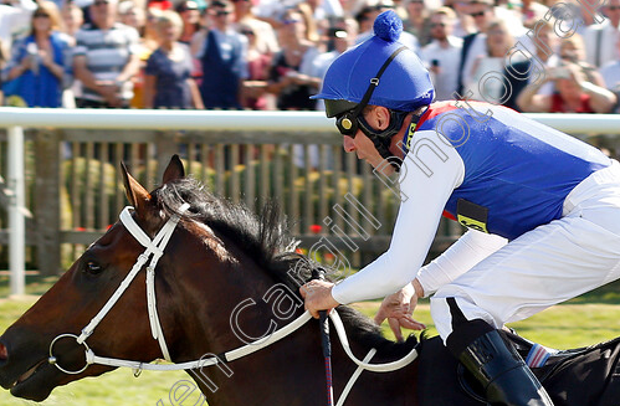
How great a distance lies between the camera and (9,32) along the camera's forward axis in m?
19.3

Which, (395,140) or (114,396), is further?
(114,396)

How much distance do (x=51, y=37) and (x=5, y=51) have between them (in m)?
0.67

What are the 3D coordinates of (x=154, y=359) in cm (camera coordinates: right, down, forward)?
(-43, 43, 715)

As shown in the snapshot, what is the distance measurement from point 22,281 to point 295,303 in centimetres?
887

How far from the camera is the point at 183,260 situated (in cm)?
694

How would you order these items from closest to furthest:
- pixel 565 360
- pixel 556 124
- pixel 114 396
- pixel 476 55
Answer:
pixel 565 360 < pixel 114 396 < pixel 556 124 < pixel 476 55

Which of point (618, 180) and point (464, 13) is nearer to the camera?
point (618, 180)

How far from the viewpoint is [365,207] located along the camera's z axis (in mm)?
16122

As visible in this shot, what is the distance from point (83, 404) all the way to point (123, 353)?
185 inches

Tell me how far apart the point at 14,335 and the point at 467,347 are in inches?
61.4

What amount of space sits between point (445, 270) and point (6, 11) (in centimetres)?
1251

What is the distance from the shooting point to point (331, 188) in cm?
1624

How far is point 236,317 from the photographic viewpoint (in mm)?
6892

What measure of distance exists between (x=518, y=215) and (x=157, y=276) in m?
1.02

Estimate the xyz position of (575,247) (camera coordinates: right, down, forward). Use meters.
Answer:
(0.64, 0.11, 6.31)

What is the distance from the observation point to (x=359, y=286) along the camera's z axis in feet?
20.3

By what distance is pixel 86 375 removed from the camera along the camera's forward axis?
7.22 m

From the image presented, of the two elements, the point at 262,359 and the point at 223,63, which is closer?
the point at 262,359

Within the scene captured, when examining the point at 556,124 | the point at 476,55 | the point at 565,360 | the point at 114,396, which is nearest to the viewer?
the point at 565,360

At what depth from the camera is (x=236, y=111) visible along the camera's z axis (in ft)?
54.1

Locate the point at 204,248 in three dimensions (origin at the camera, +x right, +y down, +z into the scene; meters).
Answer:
(-0.28, 0.12, 6.96)

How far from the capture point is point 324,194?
16.2m
